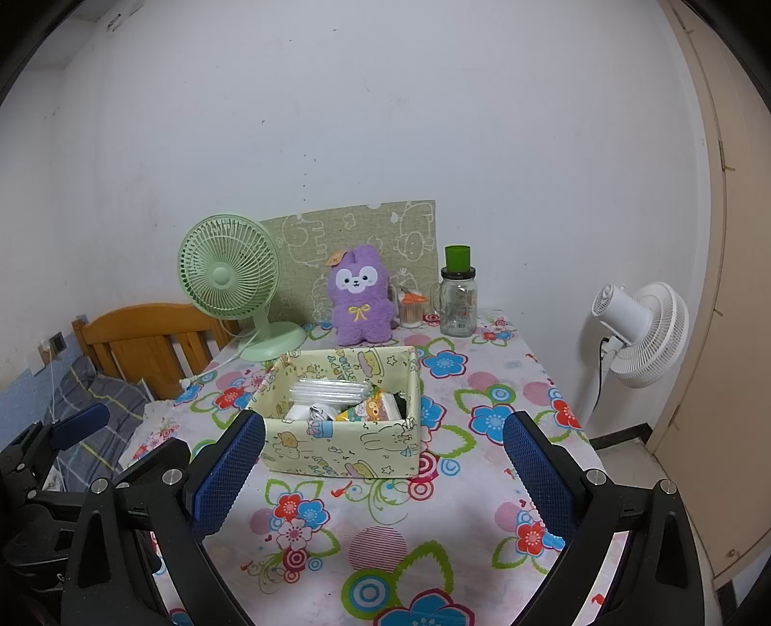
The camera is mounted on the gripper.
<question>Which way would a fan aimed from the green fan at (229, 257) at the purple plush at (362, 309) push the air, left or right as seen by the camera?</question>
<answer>right</answer>
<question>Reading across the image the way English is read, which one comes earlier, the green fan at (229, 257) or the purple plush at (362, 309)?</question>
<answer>the green fan</answer>
